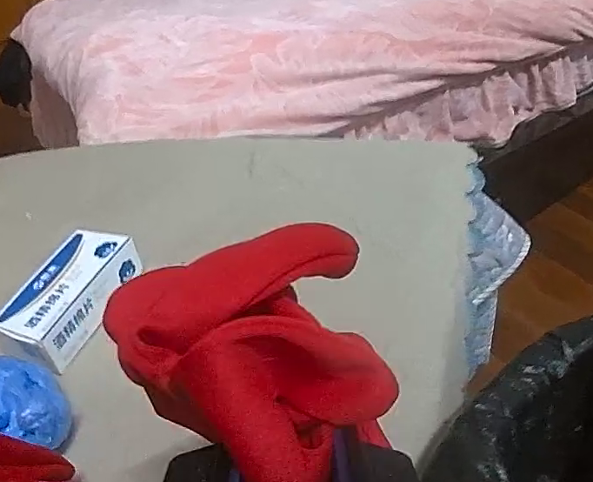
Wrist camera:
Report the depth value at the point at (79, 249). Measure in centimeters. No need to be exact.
Estimated at 35 centimeters.

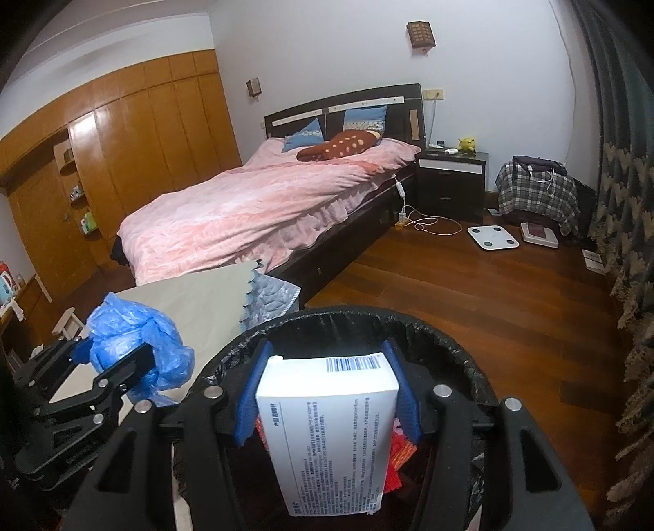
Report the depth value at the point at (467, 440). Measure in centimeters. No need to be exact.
Estimated at 5 centimeters.

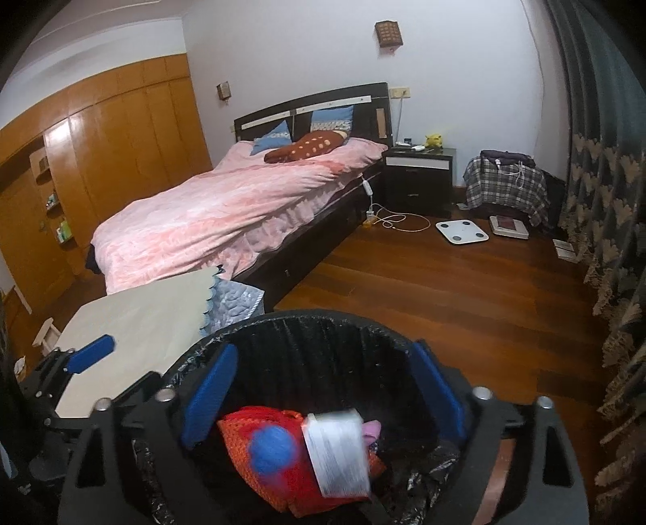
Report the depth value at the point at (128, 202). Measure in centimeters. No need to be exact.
Estimated at 237 centimeters.

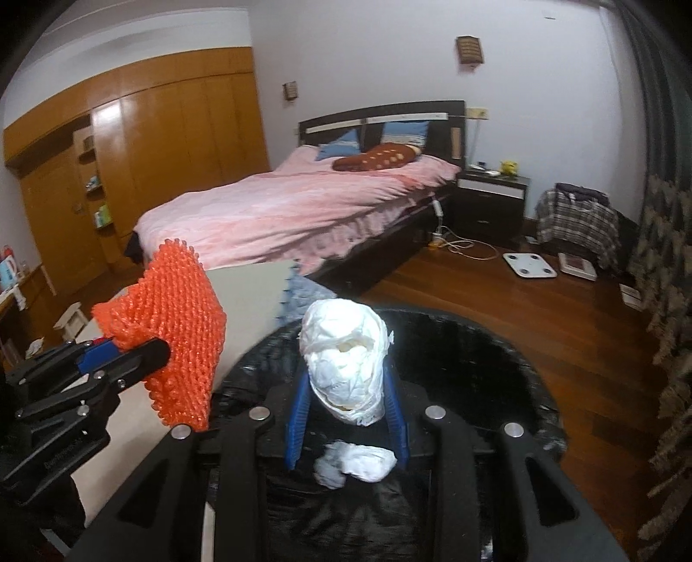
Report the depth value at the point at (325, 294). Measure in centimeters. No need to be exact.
Estimated at 63 centimeters.

